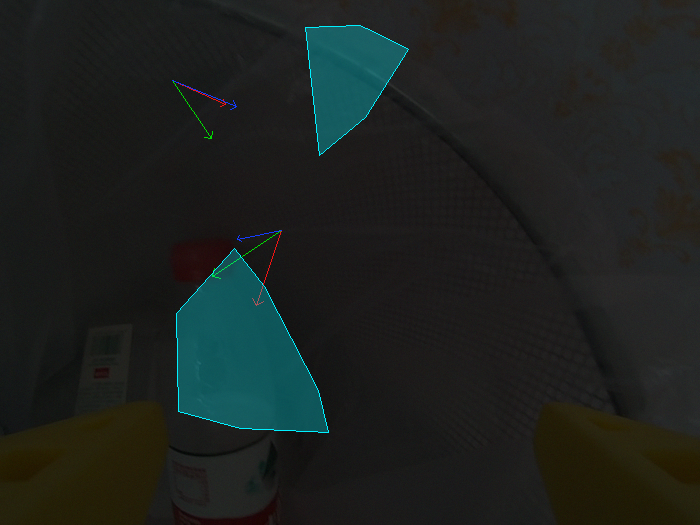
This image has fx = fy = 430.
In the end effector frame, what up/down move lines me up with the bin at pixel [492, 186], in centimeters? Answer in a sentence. Move 3.4 cm up.
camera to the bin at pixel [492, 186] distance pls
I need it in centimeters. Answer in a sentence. The camera is 14.0 cm from the bin at pixel [492, 186].
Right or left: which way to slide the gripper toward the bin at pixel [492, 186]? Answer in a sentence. That's right.
